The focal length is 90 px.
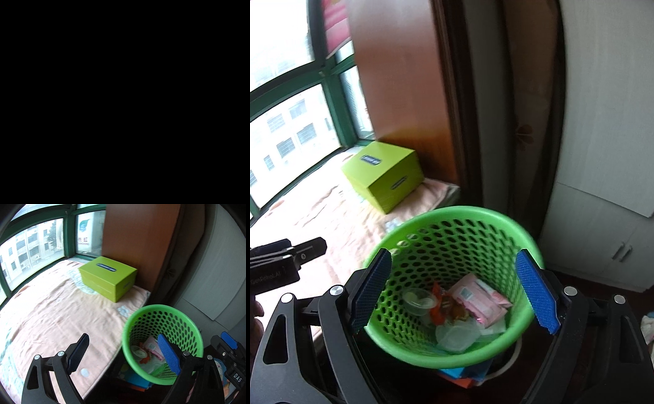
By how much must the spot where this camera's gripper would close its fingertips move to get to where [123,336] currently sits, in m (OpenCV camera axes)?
(0.003, 0.038, 0.110)

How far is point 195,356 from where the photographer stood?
209 mm

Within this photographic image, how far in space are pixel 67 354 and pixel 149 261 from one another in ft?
1.26

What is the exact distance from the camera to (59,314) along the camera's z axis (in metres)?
0.29

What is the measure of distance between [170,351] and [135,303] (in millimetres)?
292

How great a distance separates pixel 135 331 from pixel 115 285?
17.8 cm

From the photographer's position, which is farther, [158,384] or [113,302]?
[113,302]

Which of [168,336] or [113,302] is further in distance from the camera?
[168,336]

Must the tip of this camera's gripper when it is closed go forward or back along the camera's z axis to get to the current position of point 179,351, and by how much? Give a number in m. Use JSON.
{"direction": "back", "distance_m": 0.058}

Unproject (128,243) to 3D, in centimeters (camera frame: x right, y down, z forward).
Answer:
(2.4, -26.7, 32.0)

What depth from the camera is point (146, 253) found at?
0.32 m

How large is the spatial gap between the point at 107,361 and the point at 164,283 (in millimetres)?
672

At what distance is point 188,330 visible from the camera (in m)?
0.28

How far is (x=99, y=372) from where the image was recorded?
0.643 ft

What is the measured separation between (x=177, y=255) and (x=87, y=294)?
0.60m

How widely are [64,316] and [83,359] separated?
0.17m

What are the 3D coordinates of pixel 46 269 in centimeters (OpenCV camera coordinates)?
(-58.9, -30.7, 50.4)

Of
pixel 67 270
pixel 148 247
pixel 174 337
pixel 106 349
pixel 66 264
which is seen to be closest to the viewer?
pixel 106 349

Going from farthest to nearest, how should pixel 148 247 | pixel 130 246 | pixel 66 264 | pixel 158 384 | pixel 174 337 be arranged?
pixel 66 264, pixel 174 337, pixel 130 246, pixel 148 247, pixel 158 384

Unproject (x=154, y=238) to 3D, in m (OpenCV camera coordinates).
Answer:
(0.116, -0.255, 0.260)

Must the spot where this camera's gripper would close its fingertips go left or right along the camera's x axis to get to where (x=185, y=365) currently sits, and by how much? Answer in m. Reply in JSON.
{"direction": "right", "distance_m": 0.051}

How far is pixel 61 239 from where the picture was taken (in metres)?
0.50

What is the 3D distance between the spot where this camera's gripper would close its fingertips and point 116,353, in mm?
137

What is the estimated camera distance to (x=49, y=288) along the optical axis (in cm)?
36.8

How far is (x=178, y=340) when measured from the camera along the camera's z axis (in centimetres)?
33.4

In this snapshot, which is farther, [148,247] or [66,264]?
[66,264]

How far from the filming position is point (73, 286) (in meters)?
0.40
